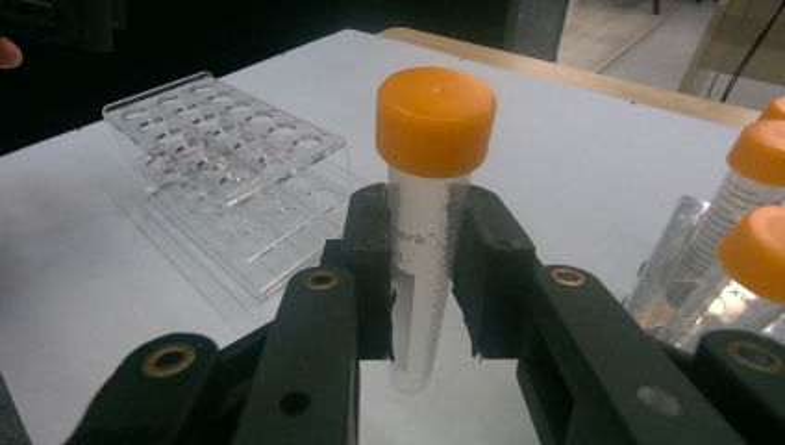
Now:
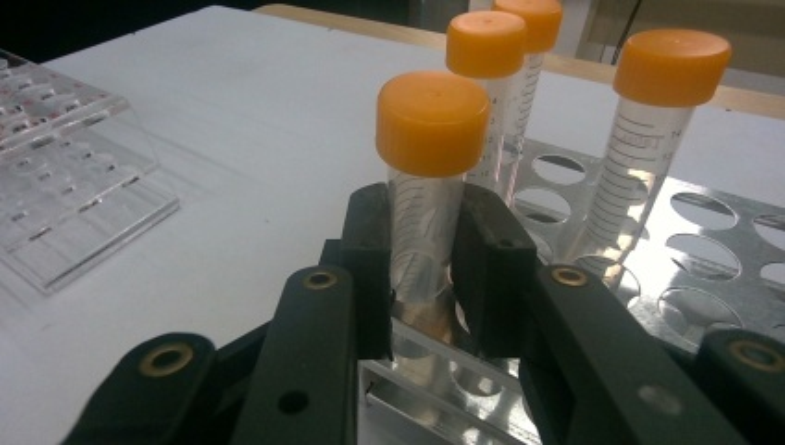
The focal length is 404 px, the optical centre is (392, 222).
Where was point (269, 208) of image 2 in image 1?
hidden
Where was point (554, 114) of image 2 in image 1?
[709, 166]
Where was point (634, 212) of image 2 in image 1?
out of view
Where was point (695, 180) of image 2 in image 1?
out of view
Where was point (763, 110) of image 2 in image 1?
out of view
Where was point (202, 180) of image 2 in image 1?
hidden
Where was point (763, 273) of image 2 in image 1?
out of view
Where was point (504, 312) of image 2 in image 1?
on the gripper
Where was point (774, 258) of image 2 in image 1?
out of view
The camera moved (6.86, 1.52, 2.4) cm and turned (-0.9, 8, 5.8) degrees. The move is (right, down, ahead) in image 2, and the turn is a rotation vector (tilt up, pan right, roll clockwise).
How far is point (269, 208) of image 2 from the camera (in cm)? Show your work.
Match in image 1: hidden, so can't triangulate
Estimated depth ~ 24.5 cm
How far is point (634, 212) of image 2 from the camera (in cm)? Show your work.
Match in image 1: out of view, so can't triangulate
Estimated depth ~ 11.3 cm
